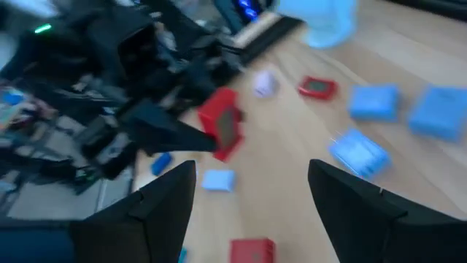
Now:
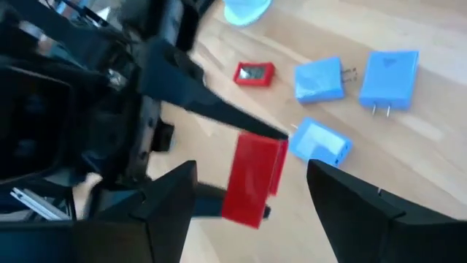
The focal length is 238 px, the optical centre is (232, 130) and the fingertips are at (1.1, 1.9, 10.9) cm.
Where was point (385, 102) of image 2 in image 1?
[431, 130]
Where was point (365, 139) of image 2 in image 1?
[404, 158]
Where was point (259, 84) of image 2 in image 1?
[318, 96]
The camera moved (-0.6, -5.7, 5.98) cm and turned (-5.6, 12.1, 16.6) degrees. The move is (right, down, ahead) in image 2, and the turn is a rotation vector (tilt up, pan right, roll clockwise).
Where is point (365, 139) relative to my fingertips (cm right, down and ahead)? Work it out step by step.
Match in image 1: (404, 158)
Lens distortion: small
With the camera's turn undone = (404, 158) rotated by (5.6, -12.1, -16.6) degrees = (335, 95)
Shift in y = 95 - 139 = -44 px
Pixels from centre = 95 - 130 = -35 px
Depth = (focal length · move down - pixels from centre · move ahead) / shift = (238 · (-5.7) - (-35) · 5.98) / (-44) = (-1356.6 - (-209.3)) / (-44) = -1147.3 / (-44) = 26.1 cm
Right of the camera = (x - centre x) · depth / focal length = (365 - 232) · 26.1 / 238 = 14.6 cm
Down from the camera = (y - centre y) · depth / focal length = (139 - 130) · 26.1 / 238 = 1.0 cm
From the fingertips = (right, down, depth) - fingertips = (14.6, 1.0, 26.1) - (1.1, 1.9, 10.9) = (13.5, -0.9, 15.2) cm
Between the fingers? no
